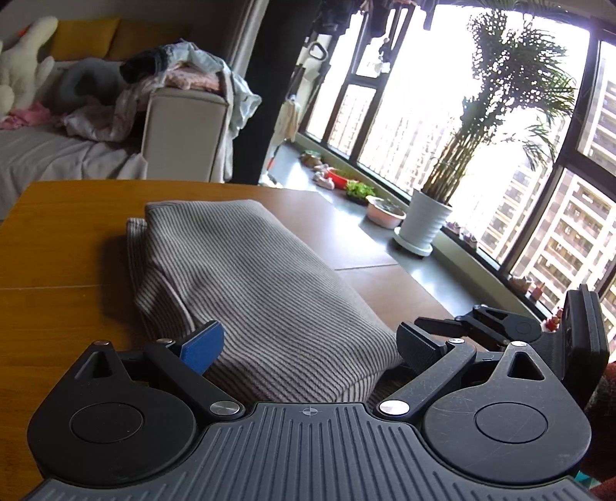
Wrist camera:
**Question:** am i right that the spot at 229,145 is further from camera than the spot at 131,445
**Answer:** yes

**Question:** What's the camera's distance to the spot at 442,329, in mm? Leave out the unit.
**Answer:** 261

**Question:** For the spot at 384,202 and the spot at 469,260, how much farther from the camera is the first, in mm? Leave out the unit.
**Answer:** 545

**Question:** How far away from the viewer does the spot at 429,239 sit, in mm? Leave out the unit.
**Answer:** 1865

